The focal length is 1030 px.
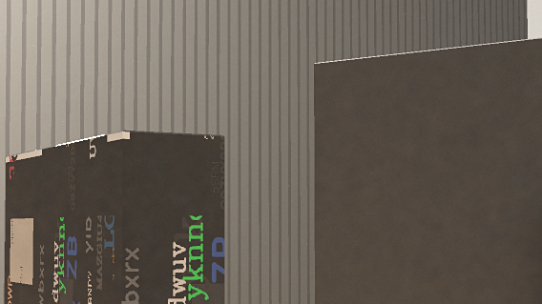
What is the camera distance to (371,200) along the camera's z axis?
1022 millimetres

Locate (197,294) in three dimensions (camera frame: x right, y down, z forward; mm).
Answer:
(-36, 70, 502)

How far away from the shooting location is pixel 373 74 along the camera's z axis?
1030 mm

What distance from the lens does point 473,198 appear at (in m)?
0.96

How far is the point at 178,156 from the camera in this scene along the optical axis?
502 mm

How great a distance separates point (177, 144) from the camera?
50.2cm

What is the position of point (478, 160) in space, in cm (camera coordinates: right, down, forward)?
(19.1, 0.8, 96.4)

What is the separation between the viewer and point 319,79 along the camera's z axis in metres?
1.06

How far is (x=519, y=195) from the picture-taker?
0.94 meters

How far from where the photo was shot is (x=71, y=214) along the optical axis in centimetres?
54.5

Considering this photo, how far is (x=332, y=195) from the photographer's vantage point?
104.7 centimetres
